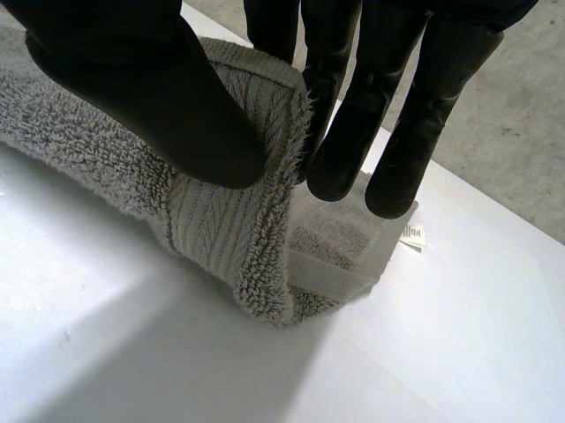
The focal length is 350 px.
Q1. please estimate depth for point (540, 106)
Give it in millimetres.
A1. 559 mm.

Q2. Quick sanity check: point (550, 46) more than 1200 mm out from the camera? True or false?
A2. False.

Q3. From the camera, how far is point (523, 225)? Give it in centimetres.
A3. 58.0 cm.

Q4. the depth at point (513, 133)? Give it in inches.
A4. 23.1 in.

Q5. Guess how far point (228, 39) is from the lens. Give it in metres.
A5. 0.708 m.

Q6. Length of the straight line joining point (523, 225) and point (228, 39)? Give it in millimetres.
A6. 649 mm.

